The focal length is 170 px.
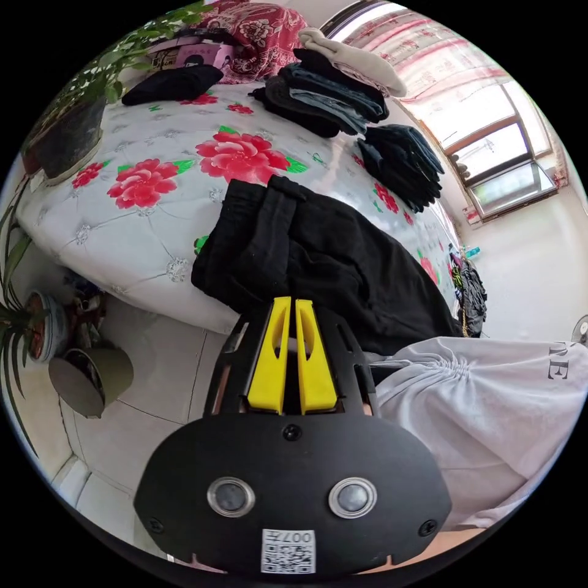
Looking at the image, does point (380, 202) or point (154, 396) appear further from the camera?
point (154, 396)

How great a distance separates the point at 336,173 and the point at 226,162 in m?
0.327

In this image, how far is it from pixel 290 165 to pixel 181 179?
0.814ft

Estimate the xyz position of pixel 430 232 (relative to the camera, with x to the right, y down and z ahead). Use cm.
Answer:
(80.8, -39.3, 79.4)

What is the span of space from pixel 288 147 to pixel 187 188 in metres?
0.302

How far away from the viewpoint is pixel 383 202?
0.536m

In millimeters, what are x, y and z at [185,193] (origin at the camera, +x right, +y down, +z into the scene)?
(-184, -174, 221)

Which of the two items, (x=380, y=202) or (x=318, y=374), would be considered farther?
(x=380, y=202)

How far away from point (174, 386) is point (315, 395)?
3.543 ft

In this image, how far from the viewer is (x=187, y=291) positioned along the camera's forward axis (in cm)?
20.4

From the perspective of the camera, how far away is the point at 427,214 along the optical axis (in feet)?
2.868

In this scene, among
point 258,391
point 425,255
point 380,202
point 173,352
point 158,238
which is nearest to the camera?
point 258,391

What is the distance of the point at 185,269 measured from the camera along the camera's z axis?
20.3 centimetres

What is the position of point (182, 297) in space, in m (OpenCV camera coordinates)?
(-0.153, -0.001, 0.204)

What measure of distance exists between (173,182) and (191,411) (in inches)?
42.79

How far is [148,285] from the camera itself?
0.184 m

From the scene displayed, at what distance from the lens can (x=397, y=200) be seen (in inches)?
24.54

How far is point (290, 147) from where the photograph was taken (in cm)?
36.1

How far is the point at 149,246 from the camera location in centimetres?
18.2

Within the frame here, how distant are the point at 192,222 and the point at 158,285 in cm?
10.6

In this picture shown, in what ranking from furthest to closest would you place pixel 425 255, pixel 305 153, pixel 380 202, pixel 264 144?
pixel 425 255 > pixel 380 202 > pixel 305 153 > pixel 264 144

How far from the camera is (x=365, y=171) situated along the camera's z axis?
54.3 cm

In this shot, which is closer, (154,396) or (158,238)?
(158,238)
